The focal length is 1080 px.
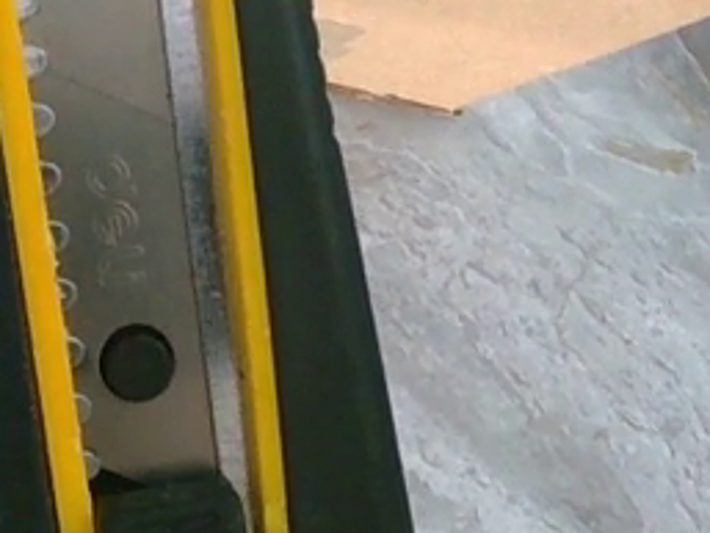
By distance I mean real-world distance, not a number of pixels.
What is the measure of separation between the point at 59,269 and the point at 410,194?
0.19 metres

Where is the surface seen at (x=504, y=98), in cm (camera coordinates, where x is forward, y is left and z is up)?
(27.1, -3.5, 4.1)

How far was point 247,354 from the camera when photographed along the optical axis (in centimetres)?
7.6

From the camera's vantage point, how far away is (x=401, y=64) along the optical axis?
0.755ft

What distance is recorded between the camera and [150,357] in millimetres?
81

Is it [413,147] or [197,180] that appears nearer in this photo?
[197,180]

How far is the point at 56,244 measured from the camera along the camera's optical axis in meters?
0.08

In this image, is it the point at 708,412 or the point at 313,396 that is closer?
the point at 313,396

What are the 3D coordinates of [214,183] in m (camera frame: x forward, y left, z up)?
(0.081, 0.011, 0.006)

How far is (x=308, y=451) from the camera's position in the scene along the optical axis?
7.6cm

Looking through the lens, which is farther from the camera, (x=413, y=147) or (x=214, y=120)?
(x=413, y=147)

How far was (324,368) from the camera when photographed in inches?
3.02

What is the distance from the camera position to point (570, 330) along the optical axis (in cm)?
27.5

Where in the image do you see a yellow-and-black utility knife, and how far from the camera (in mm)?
(109,244), 80 mm

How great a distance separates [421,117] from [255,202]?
0.630 ft

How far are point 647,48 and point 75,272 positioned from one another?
233 mm

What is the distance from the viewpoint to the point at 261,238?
7.6 cm
